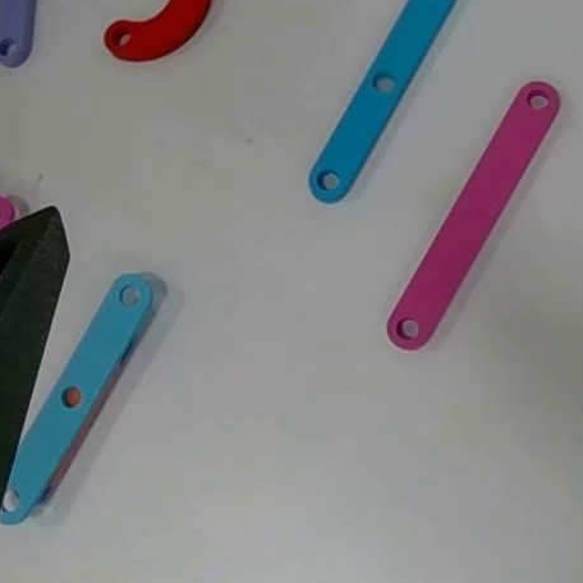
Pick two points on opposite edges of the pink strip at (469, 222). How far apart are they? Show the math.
True size ≈ 13.0 cm
Endpoints: (399, 347), (548, 85)
Size in the image = √((548 - 399)² + (347 - 85)²) = 301 px
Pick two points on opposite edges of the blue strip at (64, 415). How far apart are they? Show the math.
True size ≈ 12.0 cm
Endpoints: (4, 523), (143, 277)
Size in the image = √((143 - 4)² + (523 - 277)²) = 283 px
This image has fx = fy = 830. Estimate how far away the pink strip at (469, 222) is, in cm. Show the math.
Distance = focal length · true size / size in the image = 830 · 13.0 / 301 = 35.8 cm
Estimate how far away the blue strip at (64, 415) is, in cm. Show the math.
Distance = focal length · true size / size in the image = 830 · 12.0 / 283 = 35.2 cm
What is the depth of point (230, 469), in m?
0.350
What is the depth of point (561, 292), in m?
0.342
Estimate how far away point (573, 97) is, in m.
0.361
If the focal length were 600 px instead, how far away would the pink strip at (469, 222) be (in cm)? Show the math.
Distance = focal length · true size / size in the image = 600 · 13.0 / 301 = 25.9 cm
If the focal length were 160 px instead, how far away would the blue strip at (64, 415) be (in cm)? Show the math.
Distance = focal length · true size / size in the image = 160 · 12.0 / 283 = 6.8 cm
